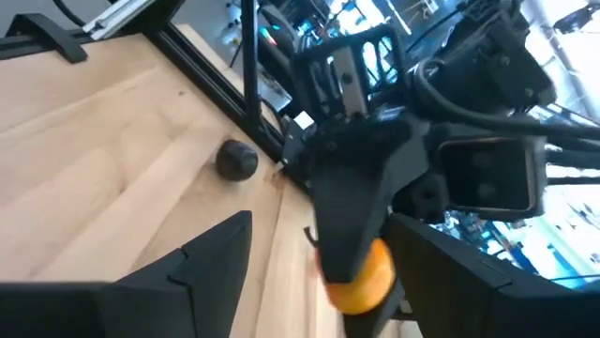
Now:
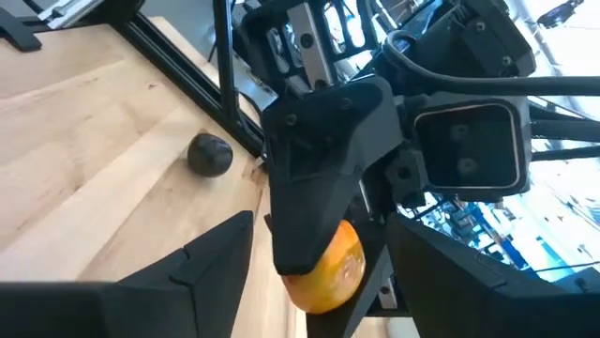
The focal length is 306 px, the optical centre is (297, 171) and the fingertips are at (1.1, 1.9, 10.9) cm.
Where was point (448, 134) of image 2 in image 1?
[470, 160]
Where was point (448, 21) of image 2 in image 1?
[474, 53]
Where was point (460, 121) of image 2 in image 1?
[481, 149]
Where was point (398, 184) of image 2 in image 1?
[422, 204]
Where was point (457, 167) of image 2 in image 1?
[477, 191]
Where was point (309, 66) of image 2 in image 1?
[348, 100]
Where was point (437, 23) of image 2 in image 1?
[463, 50]
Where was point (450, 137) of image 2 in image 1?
[471, 163]
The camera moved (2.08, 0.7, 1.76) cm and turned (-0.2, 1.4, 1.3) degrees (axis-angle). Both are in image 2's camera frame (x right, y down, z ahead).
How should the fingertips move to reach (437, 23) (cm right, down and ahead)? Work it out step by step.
Match in image 1: (463, 50)
Lens distortion: small
Corrected for the turn = (463, 50) rotated by (0.2, -1.4, -1.3) degrees = (451, 47)
Parallax in y = 47 - 23 = 24 px
Pixels from centre = 47 - 171 = -124 px
Depth = (focal length * move down - pixels from centre * move ahead) / parallax = (306 * 0.7 - (-124) * 1.76) / 24 = (214.2 - (-218.24)) / 24 = 432.44 / 24 = 18.0 cm
Right of the camera = (x - centre x) * depth / focal length = (437 - 297) * 18.0 / 306 = 8.2 cm
Down from the camera = (y - centre y) * depth / focal length = (23 - 171) * 18.0 / 306 = -8.7 cm
From the fingertips = (right, down, depth) - fingertips = (8.2, -8.7, 18.0) - (1.1, 1.9, 10.9) = (7.1, -10.6, 7.1) cm
If I closed now, would that point be between the fingertips? no
